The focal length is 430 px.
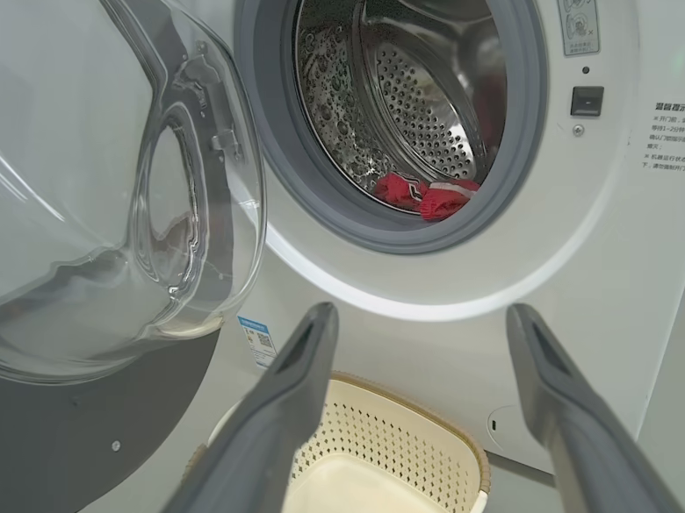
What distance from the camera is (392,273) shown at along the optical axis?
488mm

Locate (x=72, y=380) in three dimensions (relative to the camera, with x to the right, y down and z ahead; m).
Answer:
(-0.155, 0.072, 0.263)

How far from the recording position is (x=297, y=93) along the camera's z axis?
1.789ft

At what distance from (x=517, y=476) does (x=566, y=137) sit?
42.5 centimetres

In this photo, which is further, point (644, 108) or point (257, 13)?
point (257, 13)

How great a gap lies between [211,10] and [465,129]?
425 mm

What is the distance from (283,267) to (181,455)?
333 mm

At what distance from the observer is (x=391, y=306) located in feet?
1.652

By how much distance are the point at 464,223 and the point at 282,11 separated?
28.3 centimetres

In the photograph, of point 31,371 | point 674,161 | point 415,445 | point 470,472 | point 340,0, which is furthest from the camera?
point 340,0

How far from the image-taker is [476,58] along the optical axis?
26.54 inches

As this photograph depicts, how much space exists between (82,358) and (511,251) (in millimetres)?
338

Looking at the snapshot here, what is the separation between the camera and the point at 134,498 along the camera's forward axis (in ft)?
1.942

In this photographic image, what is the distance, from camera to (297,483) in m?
0.553

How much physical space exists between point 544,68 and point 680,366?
593mm

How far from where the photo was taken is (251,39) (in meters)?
0.460

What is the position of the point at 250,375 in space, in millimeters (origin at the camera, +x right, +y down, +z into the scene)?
(-157, 204, 753)

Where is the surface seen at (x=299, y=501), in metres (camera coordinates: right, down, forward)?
(-0.058, 0.313, 0.534)

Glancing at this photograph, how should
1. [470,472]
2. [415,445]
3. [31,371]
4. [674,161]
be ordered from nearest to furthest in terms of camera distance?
[31,371]
[674,161]
[470,472]
[415,445]

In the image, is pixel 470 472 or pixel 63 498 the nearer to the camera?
pixel 63 498

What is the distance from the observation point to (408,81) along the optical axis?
2.480 ft

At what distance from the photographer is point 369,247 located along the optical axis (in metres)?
0.487

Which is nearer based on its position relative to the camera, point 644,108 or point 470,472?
point 644,108
